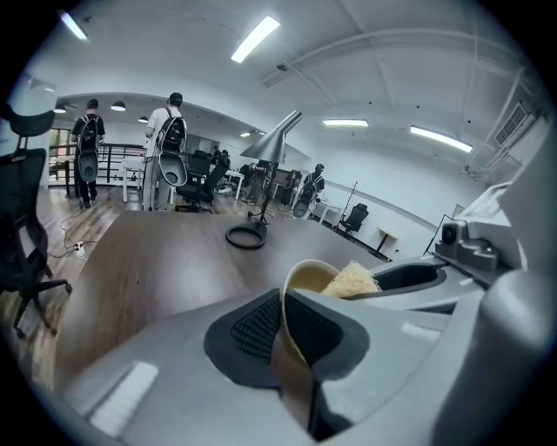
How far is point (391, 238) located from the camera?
107.21 inches

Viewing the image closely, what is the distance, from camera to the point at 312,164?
174.12 inches

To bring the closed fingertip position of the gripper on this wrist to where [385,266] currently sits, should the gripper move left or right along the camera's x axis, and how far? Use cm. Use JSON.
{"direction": "right", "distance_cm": 10.3}

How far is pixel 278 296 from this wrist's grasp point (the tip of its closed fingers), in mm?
16

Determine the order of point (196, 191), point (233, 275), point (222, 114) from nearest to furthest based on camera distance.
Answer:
point (233, 275) < point (196, 191) < point (222, 114)

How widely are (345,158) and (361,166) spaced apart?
2.027 ft

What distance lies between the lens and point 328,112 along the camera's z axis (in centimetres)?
280.9

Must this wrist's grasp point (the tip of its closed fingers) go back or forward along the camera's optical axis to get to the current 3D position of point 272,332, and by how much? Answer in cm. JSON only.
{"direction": "back", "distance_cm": 2.2}

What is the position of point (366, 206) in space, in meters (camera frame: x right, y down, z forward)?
(2.340, -0.500, 3.144)

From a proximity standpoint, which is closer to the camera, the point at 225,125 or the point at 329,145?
the point at 225,125

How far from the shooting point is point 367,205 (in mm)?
3177

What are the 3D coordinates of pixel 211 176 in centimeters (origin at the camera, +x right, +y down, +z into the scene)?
(-113.0, -79.3, 194.6)

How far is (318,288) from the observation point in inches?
5.75

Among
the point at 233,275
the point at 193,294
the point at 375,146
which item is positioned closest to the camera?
the point at 193,294

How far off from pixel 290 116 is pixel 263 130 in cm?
355.4

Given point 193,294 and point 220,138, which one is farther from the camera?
point 220,138

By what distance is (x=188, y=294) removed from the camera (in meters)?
0.201

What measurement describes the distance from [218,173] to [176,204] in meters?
1.026

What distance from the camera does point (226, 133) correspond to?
3.467 metres

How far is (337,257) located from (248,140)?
4734mm

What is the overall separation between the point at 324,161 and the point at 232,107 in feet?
10.429

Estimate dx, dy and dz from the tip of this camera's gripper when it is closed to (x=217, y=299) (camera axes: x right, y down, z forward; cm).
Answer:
(-12.8, 9.0, 10.8)

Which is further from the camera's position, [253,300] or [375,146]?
[375,146]

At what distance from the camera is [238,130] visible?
357.5 centimetres

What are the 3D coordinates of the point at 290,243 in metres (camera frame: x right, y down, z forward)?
(0.043, 0.079, 0.542)

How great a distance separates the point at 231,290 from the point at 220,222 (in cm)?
33.7

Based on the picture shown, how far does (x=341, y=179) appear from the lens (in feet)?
12.100
